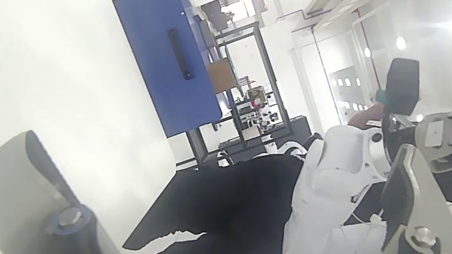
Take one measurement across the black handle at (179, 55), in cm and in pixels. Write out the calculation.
True size ≈ 13.9 cm
Edge pixels: (171, 29), (188, 79)
Size in pixels = √((188 − 171)² + (79 − 29)²) = 53 px
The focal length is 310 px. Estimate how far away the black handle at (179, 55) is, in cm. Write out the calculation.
Distance from the camera = focal length × true size ÷ size in pixels = 310 × 13.9 ÷ 53 = 81.3 cm
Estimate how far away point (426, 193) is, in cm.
10.3
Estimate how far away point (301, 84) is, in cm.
733.8
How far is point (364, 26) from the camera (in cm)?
741.3
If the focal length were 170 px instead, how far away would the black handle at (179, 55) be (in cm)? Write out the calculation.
Distance from the camera = focal length × true size ÷ size in pixels = 170 × 13.9 ÷ 53 = 44.6 cm
